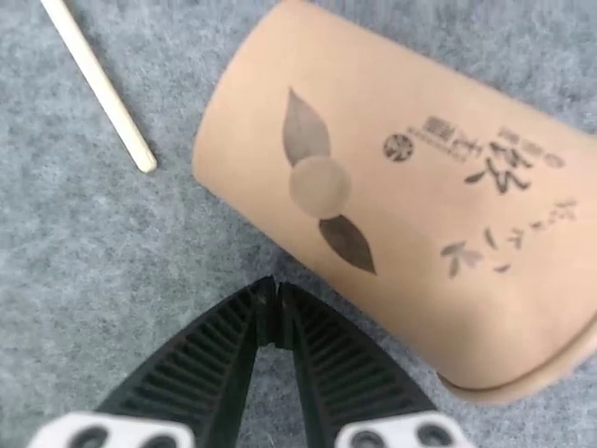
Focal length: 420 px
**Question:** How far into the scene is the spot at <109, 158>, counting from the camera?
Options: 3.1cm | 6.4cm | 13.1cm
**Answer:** 13.1cm

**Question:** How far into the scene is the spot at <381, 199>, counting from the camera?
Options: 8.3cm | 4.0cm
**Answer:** 8.3cm

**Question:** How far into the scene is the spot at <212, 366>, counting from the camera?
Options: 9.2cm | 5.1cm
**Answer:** 9.2cm

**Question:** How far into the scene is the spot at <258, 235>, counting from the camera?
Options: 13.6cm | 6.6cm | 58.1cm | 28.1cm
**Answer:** 13.6cm

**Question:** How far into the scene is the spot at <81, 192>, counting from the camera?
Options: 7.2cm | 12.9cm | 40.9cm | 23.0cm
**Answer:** 12.9cm

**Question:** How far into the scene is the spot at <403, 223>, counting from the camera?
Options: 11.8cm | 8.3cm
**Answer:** 8.3cm

